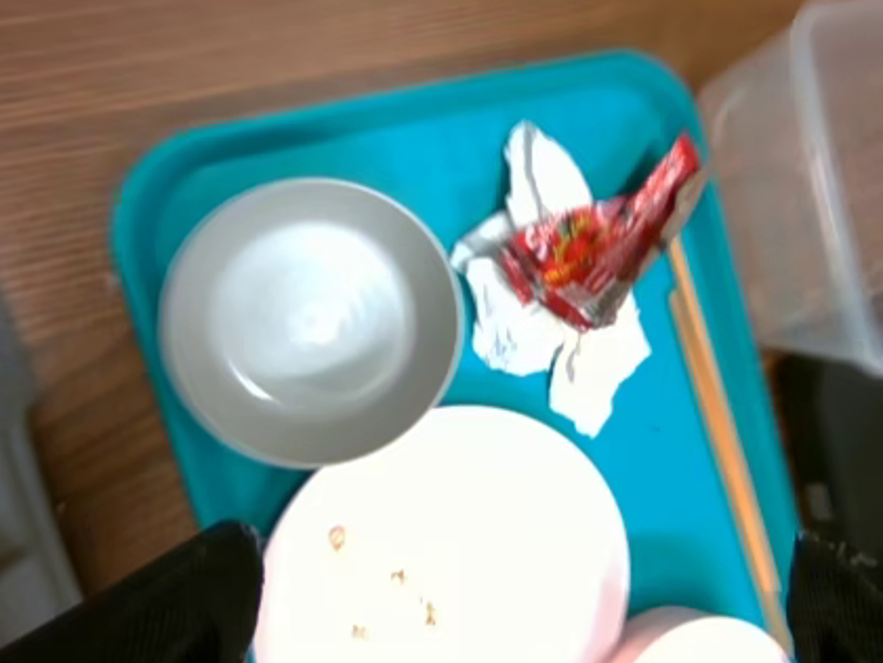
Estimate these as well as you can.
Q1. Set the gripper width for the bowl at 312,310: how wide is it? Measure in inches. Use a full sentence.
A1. The physical width of the bowl at 312,310 comes out to 4.8 inches.

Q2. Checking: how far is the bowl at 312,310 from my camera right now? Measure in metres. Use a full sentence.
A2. From the lens, the bowl at 312,310 is about 0.309 metres away.

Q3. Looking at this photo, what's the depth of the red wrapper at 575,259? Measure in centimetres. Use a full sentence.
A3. The camera is separated from the red wrapper at 575,259 by 33.7 centimetres.

